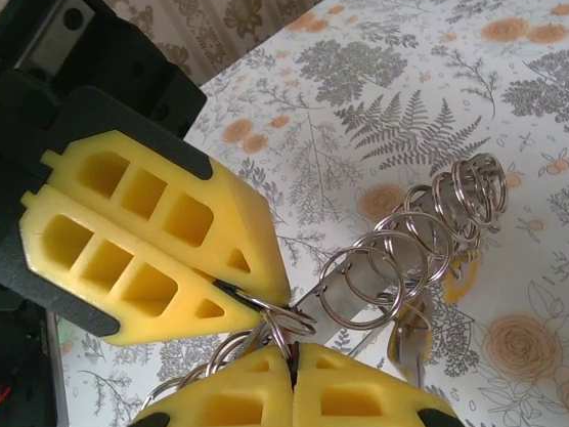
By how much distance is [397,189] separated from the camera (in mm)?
340

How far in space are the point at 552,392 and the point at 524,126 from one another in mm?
210

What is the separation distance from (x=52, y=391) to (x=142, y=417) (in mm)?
369

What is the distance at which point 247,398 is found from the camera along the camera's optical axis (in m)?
0.070

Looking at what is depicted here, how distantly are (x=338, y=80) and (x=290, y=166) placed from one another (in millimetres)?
131

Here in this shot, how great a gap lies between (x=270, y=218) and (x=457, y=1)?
1.562 ft

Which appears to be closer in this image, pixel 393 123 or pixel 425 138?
pixel 425 138

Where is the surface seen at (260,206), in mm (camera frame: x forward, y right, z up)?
(110, -7, 2)

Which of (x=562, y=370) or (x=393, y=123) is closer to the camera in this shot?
(x=562, y=370)

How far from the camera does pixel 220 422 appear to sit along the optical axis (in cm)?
7.0

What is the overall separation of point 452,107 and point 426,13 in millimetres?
172

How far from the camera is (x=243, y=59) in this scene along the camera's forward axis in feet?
1.889

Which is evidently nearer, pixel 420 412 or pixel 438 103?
pixel 420 412

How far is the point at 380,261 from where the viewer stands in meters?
0.113

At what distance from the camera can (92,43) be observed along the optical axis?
0.122 metres

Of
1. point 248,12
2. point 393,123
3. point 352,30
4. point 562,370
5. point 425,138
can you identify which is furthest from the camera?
point 248,12

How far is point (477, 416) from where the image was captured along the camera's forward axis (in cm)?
22.8

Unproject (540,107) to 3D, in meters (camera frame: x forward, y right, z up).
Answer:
(0.334, 0.218, 0.090)

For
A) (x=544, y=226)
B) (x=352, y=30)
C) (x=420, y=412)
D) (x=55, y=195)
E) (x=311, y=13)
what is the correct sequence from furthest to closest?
1. (x=311, y=13)
2. (x=352, y=30)
3. (x=544, y=226)
4. (x=55, y=195)
5. (x=420, y=412)

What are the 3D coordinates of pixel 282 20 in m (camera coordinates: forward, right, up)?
(0.664, -0.002, 0.321)

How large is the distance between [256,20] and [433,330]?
56.1 centimetres

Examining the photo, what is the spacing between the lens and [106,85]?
126mm

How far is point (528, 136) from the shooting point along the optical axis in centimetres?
32.2
